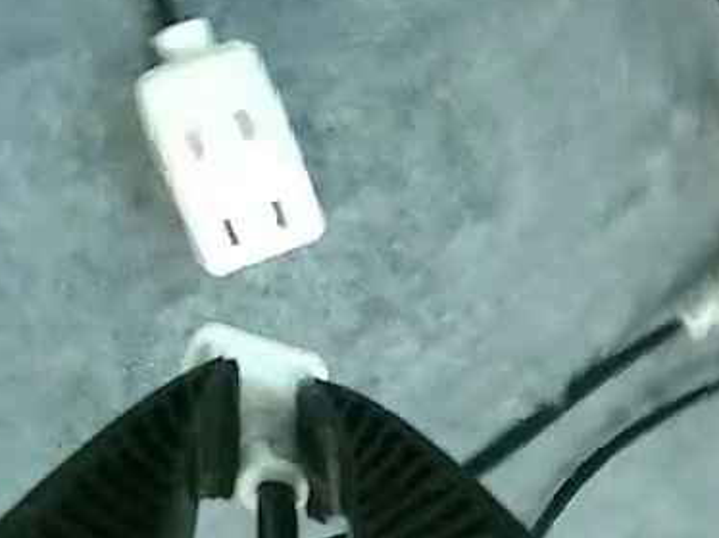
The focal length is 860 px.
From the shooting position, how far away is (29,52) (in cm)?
19.3

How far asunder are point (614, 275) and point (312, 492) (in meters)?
0.144

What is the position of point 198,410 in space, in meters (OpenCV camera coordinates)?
(-0.021, 0.019, 0.116)

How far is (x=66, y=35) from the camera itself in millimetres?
194

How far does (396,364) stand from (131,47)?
105mm

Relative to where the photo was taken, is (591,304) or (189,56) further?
(591,304)

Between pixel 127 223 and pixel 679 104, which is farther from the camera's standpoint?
pixel 679 104

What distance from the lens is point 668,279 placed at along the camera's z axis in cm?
24.3

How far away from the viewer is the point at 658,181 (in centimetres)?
23.4

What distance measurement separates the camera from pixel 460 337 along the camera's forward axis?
23.4 cm

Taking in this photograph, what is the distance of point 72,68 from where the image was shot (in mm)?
196

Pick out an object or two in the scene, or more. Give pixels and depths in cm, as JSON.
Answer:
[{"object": "white two-prong plug", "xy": [252, 408], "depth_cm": 12.8}, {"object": "white outlet socket", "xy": [227, 162], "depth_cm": 19.0}]

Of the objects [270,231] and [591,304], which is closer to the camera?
[270,231]

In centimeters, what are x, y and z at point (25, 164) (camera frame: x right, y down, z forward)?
(-7.8, -2.4, 20.0)

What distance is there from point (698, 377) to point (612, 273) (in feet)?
0.144

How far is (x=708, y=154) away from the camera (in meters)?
0.235

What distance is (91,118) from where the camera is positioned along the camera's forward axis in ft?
0.655
